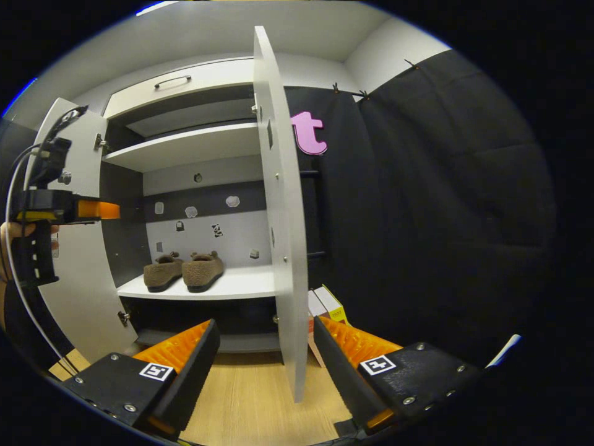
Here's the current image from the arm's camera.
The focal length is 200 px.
range the surface at 113,303 to the surface at 144,240: 338 millimeters
the surface at 137,129 depth from viewpoint: 473 millimeters
viewer distance to the surface at 144,240: 588 millimeters
the surface at 126,283 depth from viewpoint: 425 millimeters
